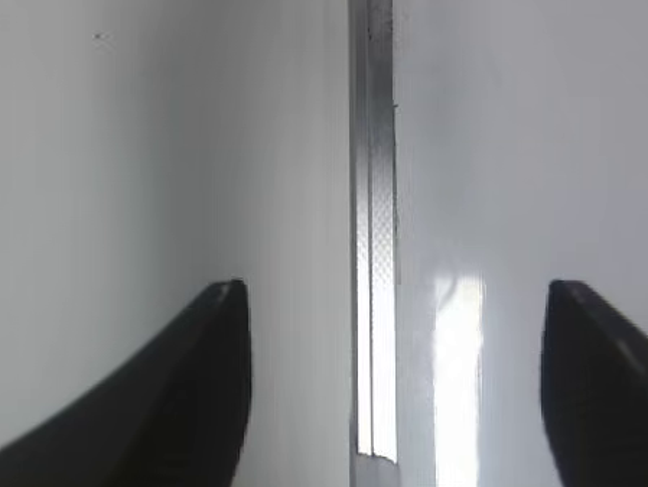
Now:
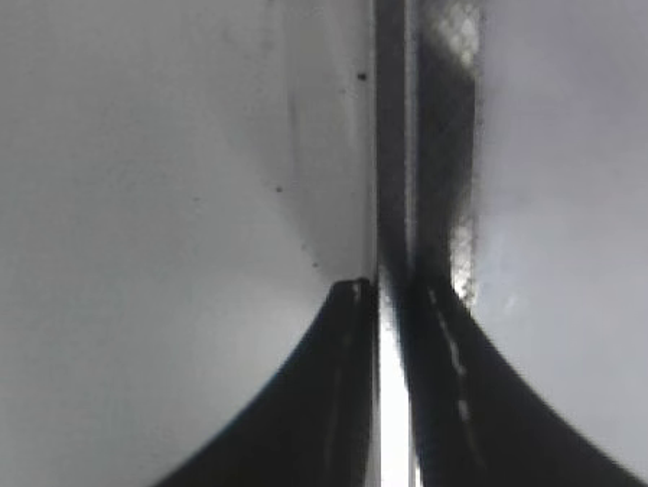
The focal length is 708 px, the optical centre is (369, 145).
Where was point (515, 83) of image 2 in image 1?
out of view
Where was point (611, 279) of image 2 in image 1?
[450, 38]
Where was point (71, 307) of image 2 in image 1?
[234, 46]
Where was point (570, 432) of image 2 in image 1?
on the gripper
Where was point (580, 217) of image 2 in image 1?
[435, 9]
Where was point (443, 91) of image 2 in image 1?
out of view
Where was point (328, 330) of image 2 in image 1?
on the gripper
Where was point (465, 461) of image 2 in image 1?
on the gripper
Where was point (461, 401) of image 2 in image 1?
on the gripper
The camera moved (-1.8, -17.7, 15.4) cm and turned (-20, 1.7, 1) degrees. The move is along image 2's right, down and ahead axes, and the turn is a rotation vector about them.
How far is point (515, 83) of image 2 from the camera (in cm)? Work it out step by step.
Match in image 1: out of view, so can't triangulate
Depth ≈ 11.4 cm
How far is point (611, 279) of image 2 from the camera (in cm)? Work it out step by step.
Match in image 1: (450, 38)
Lens distortion: small
Corrected for the turn = (450, 38) rotated by (20, -1.7, -1) degrees = (433, -242)
Parallax in y = -242 - 279 = -521 px
Pixels from centre = -242 - 145 = -387 px
Depth = (focal length * move down - pixels from centre * move ahead) / parallax = (708 * (-17.7) - (-387) * 15.4) / (-521) = (-12531.6 - (-5959.8)) / (-521) = -6571.8 / (-521) = 12.6 cm
